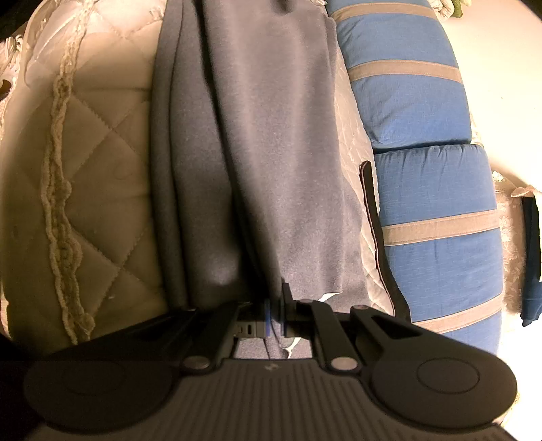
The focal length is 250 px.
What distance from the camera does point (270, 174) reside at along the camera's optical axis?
0.135 m

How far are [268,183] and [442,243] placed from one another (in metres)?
0.493

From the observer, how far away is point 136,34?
98 mm

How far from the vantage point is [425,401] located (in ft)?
0.120

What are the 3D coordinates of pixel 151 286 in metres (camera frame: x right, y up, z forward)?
(-0.054, -0.026, 0.106)

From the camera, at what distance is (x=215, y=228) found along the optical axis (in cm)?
11.0

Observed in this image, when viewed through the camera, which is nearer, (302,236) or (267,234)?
(267,234)

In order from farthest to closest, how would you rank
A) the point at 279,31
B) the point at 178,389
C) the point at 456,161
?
1. the point at 456,161
2. the point at 279,31
3. the point at 178,389

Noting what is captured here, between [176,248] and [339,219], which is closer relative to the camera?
[176,248]

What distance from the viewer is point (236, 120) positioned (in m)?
0.112

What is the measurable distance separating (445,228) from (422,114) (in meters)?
0.265

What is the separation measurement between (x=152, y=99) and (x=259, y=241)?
91 millimetres

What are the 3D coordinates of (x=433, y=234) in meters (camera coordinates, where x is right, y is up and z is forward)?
(0.352, -0.010, 0.458)

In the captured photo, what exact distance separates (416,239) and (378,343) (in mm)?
499

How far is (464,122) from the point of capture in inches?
18.01

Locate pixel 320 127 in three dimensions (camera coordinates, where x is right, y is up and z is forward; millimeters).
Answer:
(36, 71, 164)

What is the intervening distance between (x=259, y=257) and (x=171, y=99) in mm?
89

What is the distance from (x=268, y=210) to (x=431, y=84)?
0.607 meters

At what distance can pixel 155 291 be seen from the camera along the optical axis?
0.107 metres

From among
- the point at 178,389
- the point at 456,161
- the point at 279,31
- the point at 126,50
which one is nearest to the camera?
the point at 178,389

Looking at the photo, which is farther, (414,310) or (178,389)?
(414,310)

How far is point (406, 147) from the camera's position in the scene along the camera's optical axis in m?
0.509

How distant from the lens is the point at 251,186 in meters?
0.115
